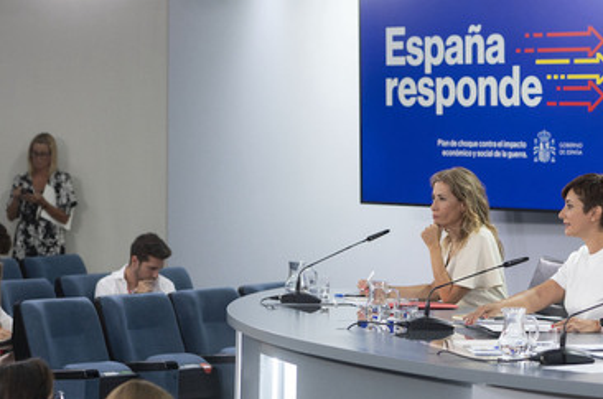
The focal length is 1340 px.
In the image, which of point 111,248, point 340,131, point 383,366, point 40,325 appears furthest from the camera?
point 111,248

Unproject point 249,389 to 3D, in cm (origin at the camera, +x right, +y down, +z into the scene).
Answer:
(-22, 79, 560)

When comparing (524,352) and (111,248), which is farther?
(111,248)

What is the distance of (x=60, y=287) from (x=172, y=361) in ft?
6.64

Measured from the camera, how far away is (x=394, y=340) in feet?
15.8

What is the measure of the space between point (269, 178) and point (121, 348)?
138 inches

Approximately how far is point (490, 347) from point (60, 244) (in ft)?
24.6

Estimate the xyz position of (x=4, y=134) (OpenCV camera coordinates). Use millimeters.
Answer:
(-2566, -558, 11821)

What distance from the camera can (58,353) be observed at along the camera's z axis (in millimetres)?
6859

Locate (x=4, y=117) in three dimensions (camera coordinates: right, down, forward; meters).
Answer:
(-2.56, -0.70, 11.82)

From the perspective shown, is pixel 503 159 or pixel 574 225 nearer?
pixel 574 225

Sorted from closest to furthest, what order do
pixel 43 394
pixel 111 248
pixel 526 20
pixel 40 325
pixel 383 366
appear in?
pixel 43 394 → pixel 383 366 → pixel 40 325 → pixel 526 20 → pixel 111 248

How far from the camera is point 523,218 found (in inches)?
335

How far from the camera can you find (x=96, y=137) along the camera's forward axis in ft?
38.5

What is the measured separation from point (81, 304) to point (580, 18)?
3.30 m

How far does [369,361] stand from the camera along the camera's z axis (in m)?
4.50

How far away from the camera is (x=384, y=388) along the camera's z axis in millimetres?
4544

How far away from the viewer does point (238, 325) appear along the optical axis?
18.3 ft

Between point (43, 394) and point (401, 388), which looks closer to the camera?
point (43, 394)

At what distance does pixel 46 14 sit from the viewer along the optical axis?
11.8 metres

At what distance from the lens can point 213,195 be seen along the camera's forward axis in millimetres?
10927

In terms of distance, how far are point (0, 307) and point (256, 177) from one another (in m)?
3.43

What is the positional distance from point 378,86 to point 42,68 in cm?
391
